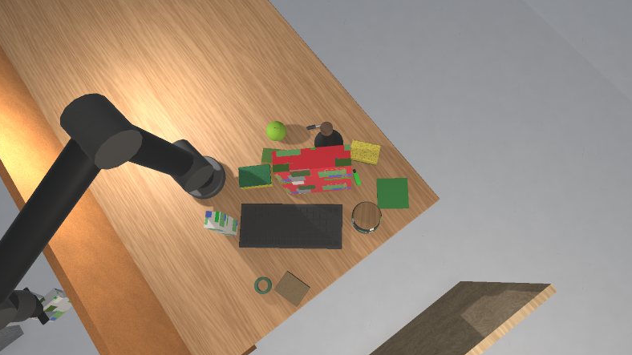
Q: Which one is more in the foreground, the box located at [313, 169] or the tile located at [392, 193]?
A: the box
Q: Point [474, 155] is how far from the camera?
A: approx. 6.2 ft
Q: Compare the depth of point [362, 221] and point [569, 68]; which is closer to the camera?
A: point [362, 221]
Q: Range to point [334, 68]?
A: approx. 6.7 ft
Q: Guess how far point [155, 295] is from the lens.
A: approx. 4.1 ft
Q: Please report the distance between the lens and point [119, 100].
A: approx. 4.6 ft
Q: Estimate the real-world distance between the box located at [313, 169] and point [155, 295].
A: approx. 2.1 ft
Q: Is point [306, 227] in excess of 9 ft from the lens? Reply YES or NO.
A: NO
